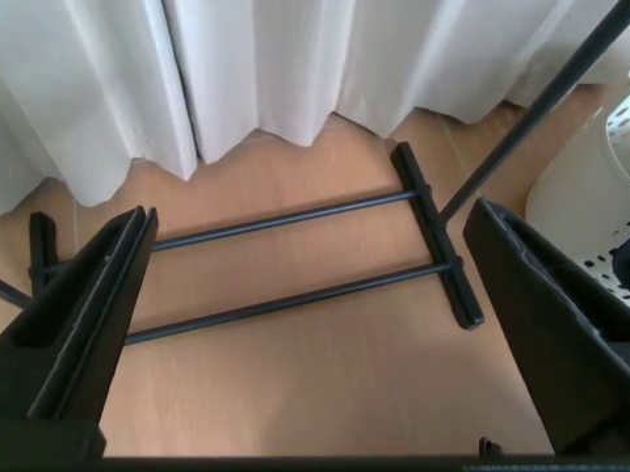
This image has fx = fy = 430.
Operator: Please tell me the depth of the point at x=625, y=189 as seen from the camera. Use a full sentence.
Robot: From the lens, the point at x=625, y=189 is about 63.8 cm away.
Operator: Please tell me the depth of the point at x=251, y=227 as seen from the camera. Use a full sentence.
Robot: From the lens, the point at x=251, y=227 is about 83.8 cm away.
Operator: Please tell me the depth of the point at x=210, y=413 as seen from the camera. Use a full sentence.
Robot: From the lens, the point at x=210, y=413 is about 69.8 cm away.
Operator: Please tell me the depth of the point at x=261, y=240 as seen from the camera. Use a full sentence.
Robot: From the lens, the point at x=261, y=240 is about 84.4 cm away.
